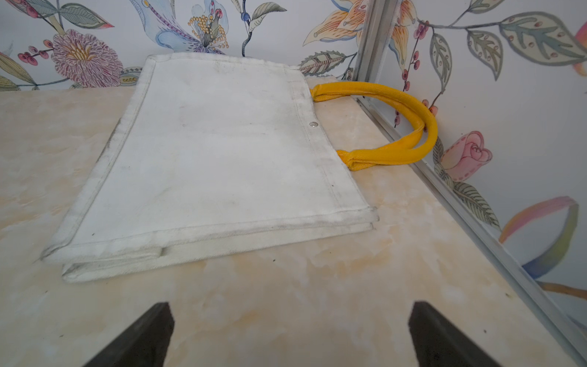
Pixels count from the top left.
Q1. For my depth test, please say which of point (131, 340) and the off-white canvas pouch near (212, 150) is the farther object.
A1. off-white canvas pouch near (212, 150)

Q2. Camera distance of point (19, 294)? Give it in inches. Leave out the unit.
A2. 6.6

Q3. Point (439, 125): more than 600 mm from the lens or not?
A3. No.

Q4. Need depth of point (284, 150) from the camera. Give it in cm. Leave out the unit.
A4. 28.2

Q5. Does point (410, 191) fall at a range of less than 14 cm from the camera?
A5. No.

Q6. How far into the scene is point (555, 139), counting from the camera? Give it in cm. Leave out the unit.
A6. 23.3

